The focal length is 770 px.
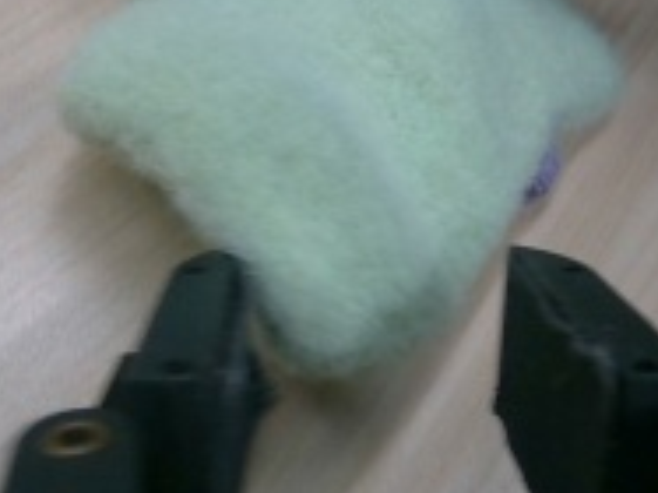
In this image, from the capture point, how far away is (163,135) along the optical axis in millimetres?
94

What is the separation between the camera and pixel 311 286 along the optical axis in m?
0.09

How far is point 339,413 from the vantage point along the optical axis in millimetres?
122

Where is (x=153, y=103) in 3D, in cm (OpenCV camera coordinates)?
(-2.2, -1.8, 9.5)

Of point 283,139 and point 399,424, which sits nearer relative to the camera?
point 283,139

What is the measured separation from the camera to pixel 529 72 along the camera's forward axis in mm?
135

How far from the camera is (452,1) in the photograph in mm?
123

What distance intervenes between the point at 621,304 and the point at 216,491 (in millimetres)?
44

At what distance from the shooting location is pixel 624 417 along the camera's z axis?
6.6 cm

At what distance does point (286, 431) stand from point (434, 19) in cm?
6.7

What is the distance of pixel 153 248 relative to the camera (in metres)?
0.13

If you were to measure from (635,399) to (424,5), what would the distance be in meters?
0.07

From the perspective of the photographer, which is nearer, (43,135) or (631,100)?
(43,135)

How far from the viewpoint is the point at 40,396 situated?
4.32 inches

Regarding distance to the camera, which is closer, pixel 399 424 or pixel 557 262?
pixel 557 262

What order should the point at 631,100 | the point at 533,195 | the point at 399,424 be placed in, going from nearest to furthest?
1. the point at 399,424
2. the point at 533,195
3. the point at 631,100

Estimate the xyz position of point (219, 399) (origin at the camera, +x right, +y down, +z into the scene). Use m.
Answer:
(-0.010, 0.014, 0.070)

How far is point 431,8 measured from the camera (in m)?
0.12

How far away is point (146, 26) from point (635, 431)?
0.07m

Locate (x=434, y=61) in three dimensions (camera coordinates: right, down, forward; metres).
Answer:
(0.016, -0.027, 0.114)

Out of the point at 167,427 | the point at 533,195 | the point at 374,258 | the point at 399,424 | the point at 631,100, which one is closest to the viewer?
the point at 167,427

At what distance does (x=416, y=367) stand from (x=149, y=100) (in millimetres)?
64
